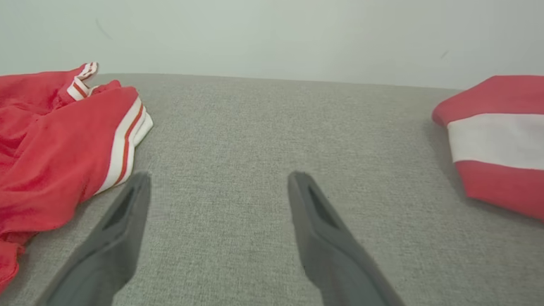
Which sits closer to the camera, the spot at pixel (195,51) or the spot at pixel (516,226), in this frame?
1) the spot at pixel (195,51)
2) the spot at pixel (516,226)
2
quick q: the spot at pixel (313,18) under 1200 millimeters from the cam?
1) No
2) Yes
2
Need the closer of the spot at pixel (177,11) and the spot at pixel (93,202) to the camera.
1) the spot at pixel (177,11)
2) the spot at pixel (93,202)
2
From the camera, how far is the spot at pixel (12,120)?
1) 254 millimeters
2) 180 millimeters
1
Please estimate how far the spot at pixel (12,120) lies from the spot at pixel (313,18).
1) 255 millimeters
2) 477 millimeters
2
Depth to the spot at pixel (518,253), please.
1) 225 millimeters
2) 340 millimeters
1
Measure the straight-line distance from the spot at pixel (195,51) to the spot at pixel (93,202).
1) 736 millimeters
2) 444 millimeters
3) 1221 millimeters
2
